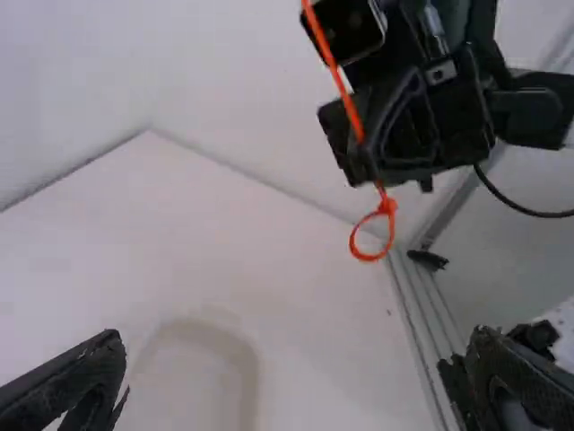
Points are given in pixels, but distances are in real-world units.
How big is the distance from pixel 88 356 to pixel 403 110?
0.19 meters

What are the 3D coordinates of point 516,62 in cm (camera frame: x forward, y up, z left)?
(76.6, 34.6, -49.0)

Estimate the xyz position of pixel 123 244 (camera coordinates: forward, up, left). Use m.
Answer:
(0.519, -0.038, 0.255)

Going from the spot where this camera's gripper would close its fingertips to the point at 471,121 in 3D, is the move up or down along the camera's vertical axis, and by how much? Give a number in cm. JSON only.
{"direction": "up", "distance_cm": 9.4}

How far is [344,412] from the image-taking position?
1.474ft

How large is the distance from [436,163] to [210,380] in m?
0.34

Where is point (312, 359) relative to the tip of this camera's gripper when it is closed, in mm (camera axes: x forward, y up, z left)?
(405, -167, -25)

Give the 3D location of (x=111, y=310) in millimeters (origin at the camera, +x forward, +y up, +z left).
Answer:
(420, -110, 221)

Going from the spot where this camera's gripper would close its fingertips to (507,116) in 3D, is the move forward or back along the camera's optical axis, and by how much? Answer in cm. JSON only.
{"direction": "forward", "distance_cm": 17.5}

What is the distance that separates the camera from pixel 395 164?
0.593 feet

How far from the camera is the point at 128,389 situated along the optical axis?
0.34m

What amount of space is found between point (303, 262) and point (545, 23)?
71.4 cm

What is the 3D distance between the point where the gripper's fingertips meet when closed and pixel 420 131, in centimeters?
16.5

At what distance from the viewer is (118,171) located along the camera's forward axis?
67.7 centimetres

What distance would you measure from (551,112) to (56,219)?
0.59 m

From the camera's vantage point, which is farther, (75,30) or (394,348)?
(394,348)

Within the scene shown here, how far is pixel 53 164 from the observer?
570 mm

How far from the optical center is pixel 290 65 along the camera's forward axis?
31.44 inches

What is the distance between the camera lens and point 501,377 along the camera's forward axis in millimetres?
78

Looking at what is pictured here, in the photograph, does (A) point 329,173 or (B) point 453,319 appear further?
(A) point 329,173

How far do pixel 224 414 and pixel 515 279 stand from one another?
932mm

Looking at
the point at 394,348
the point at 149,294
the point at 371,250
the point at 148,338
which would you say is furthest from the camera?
the point at 371,250

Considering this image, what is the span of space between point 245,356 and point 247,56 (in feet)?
2.16

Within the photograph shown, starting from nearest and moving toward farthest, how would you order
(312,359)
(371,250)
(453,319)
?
(312,359), (453,319), (371,250)

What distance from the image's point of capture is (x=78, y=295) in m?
0.41

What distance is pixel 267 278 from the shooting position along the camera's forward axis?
0.61 meters

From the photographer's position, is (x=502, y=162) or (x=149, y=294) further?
(x=502, y=162)
